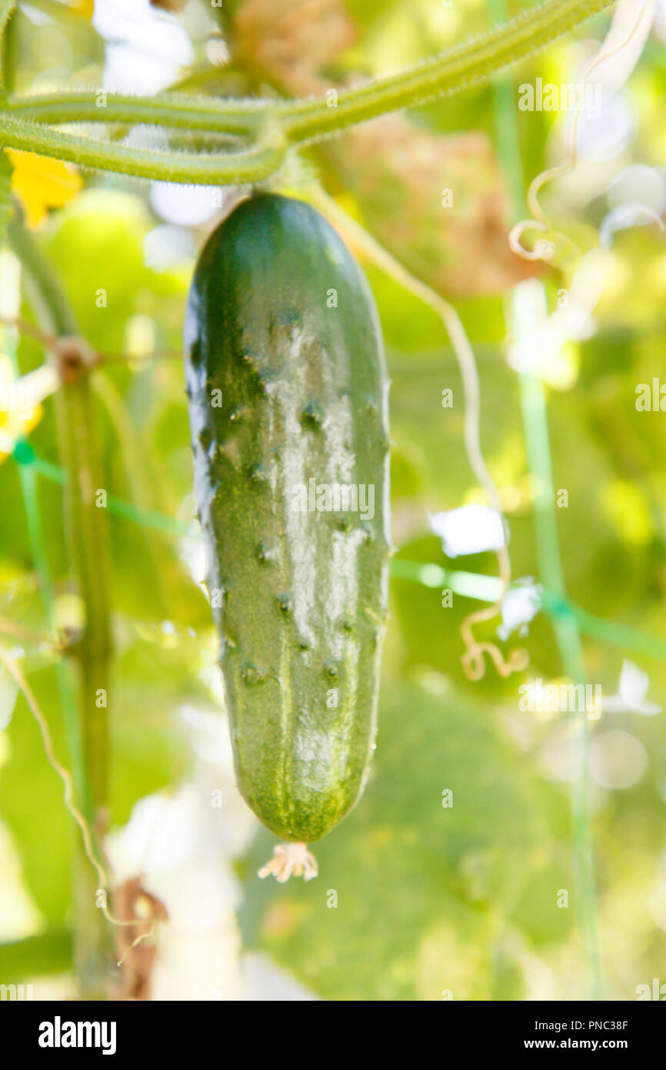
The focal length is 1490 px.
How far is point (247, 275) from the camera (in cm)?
27.0
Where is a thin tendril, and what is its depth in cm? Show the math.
Location: (471, 439)
Edge pixels: (321, 191), (517, 670)
Apparent size = sqrt((517 - 321)^2 + (670 - 191)^2) = 518 px
Physical size: about 11.2 cm
Distance = focal length * physical size / apparent size = 1490 * 11.2 / 518 = 32.2 cm
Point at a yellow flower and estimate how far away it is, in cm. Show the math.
Location: (41, 183)
Edge pixels: (7, 150), (66, 202)
Apparent size = sqrt((66 - 7)^2 + (202 - 150)^2) = 79 px
Physical size: about 1.9 cm
Distance = focal length * physical size / apparent size = 1490 * 1.9 / 79 = 35.8 cm
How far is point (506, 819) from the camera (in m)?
0.40
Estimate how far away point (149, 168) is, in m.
0.26
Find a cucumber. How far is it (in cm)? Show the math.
Location: (291, 504)
Edge pixels: (269, 194), (312, 873)
Apparent size = sqrt((312 - 269)^2 + (873 - 194)^2) = 680 px
Physical size: about 12.3 cm
Distance = focal length * physical size / apparent size = 1490 * 12.3 / 680 = 27.0 cm
